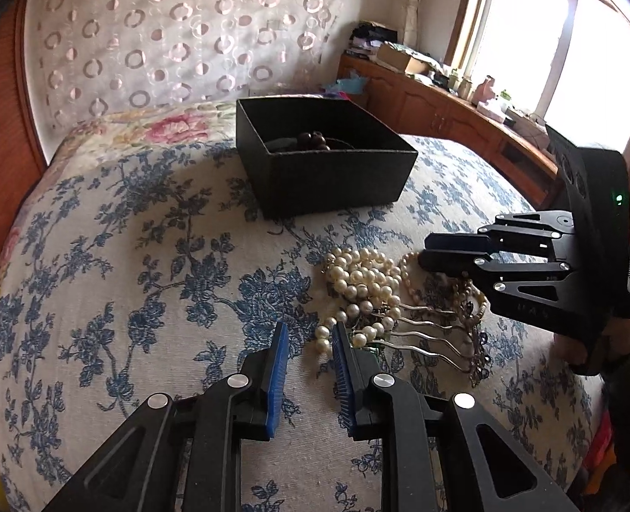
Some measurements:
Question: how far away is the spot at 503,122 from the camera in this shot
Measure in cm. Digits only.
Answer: 111

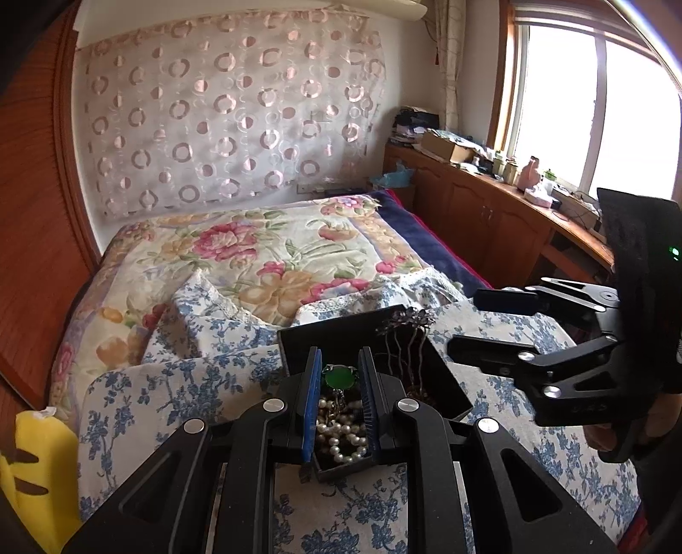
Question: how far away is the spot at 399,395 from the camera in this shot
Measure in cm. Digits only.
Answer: 9

